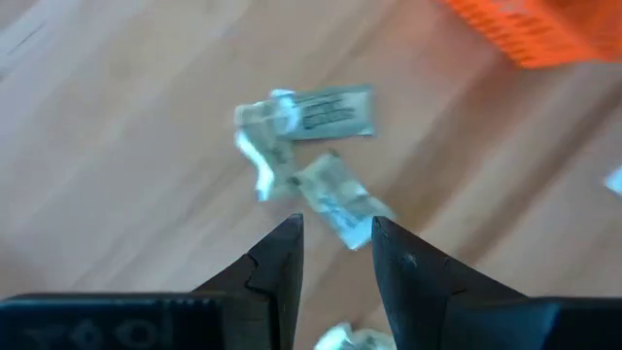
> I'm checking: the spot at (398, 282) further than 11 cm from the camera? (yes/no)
No.
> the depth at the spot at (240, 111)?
19.5 cm.
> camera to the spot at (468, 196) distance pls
20.6 cm.
